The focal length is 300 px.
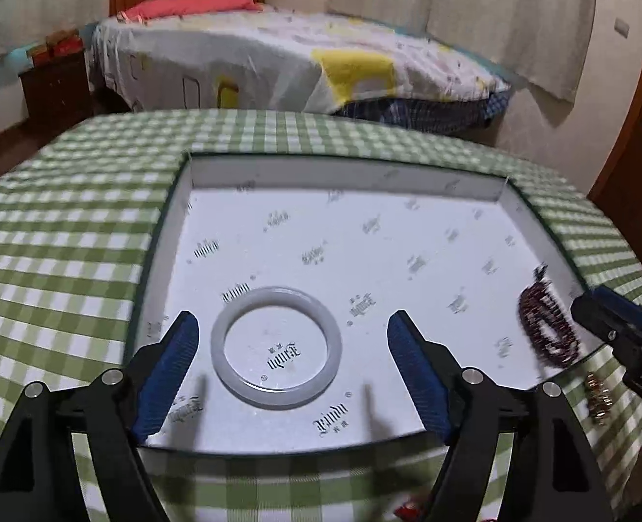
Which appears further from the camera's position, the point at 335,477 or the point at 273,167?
the point at 273,167

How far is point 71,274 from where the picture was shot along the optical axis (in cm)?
15.7

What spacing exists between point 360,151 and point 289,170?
148mm

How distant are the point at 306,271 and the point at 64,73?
6.649 feet

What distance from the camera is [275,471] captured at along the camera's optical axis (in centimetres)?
11.5

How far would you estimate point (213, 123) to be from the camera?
36.2cm

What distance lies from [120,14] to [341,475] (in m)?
2.339

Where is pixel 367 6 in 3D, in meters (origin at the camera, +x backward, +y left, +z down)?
(-1.377, -0.341, -1.579)

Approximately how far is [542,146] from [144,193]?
180.6cm

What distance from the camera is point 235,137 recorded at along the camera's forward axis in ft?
1.104

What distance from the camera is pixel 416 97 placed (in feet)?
2.044

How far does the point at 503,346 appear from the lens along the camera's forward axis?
0.177 m

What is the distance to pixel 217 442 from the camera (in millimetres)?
118

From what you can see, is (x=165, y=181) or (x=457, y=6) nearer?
(x=165, y=181)

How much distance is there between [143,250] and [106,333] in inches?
2.66

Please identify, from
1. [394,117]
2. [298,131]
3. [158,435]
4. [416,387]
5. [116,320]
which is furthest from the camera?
[394,117]

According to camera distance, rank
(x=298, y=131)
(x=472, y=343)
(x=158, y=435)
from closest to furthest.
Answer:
(x=158, y=435)
(x=472, y=343)
(x=298, y=131)

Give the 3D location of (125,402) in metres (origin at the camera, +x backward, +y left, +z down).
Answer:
(-0.061, 0.051, 0.039)

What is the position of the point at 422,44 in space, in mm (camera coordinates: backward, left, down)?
(-1106, -513, -1014)

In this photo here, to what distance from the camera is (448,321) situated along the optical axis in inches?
7.34

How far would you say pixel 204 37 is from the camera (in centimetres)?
51.5

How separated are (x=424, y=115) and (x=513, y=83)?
1050mm

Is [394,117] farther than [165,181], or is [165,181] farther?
[394,117]
